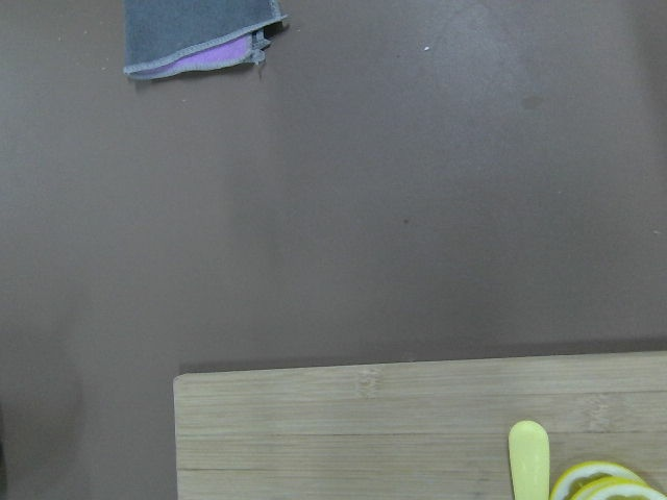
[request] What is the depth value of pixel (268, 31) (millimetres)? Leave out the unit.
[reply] 372
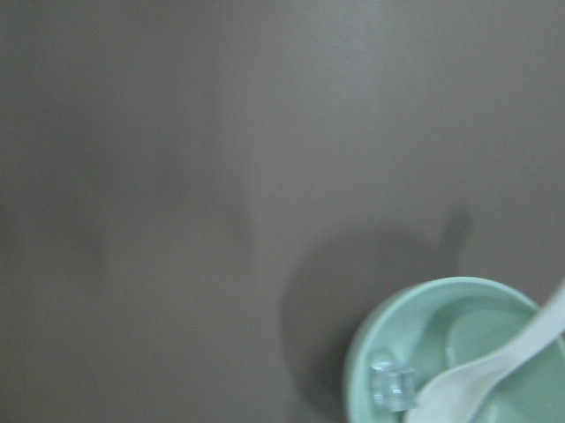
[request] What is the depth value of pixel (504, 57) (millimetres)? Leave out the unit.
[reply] 301
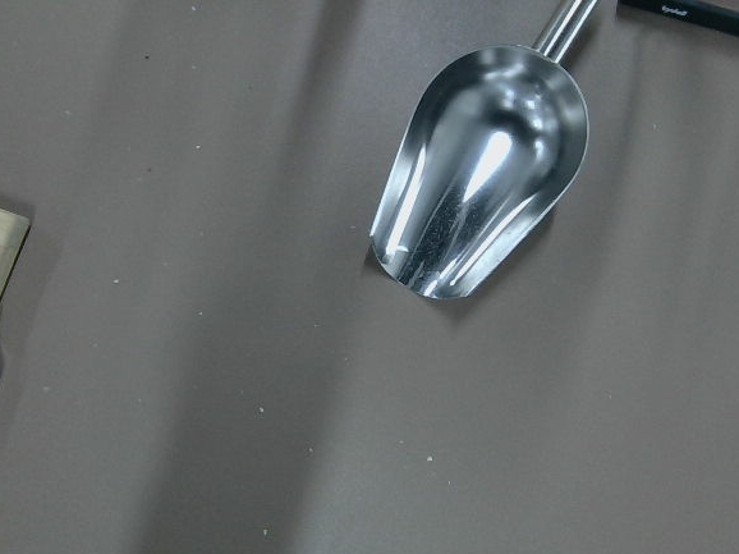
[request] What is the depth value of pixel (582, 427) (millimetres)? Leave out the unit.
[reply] 348
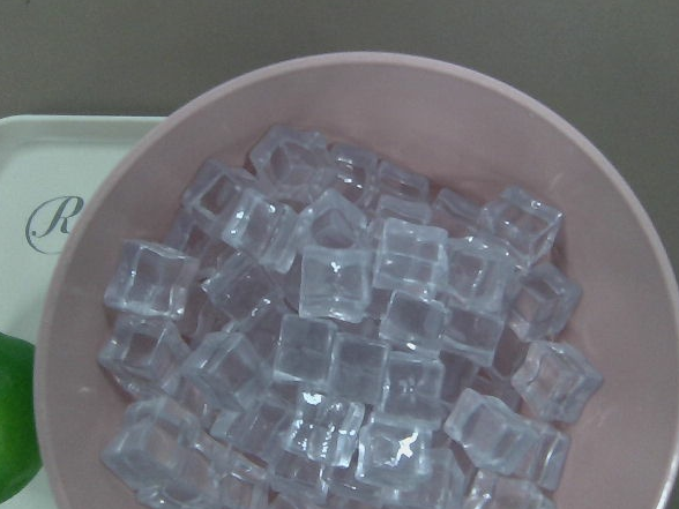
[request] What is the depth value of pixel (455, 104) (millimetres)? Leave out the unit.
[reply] 180
